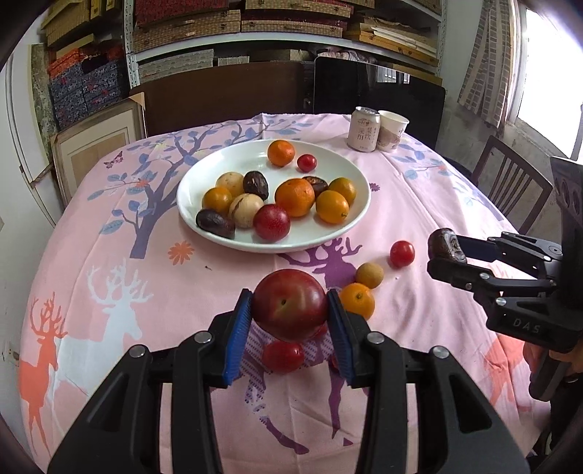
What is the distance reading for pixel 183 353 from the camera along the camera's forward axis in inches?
2.59

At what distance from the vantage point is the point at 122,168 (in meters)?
0.37

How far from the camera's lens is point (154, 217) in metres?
0.27

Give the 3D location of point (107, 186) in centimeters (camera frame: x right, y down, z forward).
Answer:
(-35.3, -10.4, 32.3)

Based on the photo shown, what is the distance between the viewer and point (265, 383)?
153 mm

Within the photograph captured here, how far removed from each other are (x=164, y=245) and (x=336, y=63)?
1.12 m

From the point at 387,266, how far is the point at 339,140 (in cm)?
33.9

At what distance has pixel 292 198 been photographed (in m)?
0.25

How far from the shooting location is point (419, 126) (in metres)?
1.14

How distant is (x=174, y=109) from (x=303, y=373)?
1.17 m

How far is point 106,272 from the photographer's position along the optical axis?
0.670 feet

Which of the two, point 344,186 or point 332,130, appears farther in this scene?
point 332,130

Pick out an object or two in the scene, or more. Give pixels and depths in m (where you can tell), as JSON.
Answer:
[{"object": "paper cup", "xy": [392, 129], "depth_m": 0.400}, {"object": "cherry tomato", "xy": [402, 253], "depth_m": 0.224}, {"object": "white plate", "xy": [233, 157], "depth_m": 0.350}, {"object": "longan", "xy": [369, 275], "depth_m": 0.202}, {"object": "drink can", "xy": [363, 129], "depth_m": 0.400}, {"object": "wooden chair", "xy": [510, 182]}]

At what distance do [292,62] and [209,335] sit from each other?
121.2cm

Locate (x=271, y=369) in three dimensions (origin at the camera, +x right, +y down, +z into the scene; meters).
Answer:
(-0.014, 0.105, 0.161)

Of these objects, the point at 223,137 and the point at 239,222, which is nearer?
the point at 239,222

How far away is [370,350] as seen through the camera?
72 mm

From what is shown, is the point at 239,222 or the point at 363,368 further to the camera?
the point at 239,222
